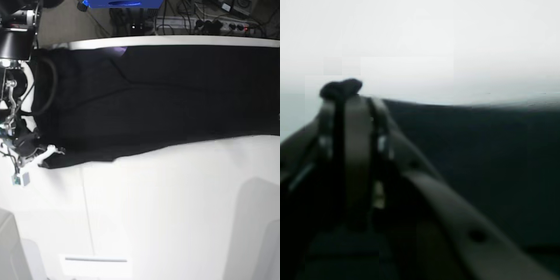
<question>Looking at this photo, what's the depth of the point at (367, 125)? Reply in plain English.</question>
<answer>From the lens, the point at (367, 125) is about 10.2 centimeters away.</answer>
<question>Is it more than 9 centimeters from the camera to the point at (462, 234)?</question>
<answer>no</answer>
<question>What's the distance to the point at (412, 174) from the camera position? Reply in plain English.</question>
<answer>Looking through the camera, the point at (412, 174) is about 8.5 centimeters away.</answer>
